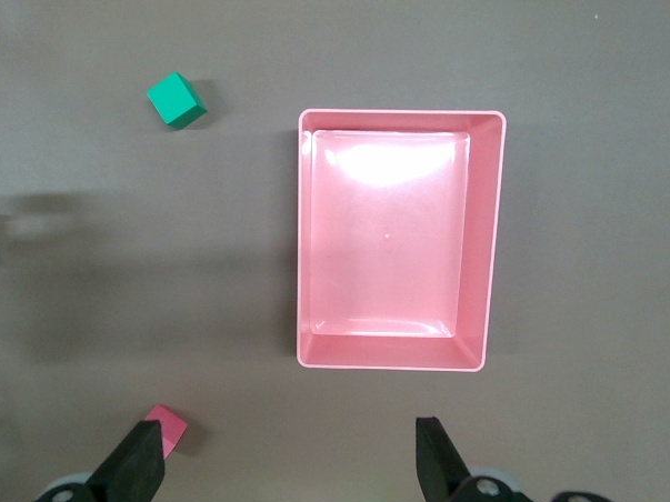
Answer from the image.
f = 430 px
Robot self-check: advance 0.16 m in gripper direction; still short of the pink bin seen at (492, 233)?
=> Yes
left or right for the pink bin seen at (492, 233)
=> I'm going with right.
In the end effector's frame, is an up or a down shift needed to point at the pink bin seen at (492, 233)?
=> Go up.
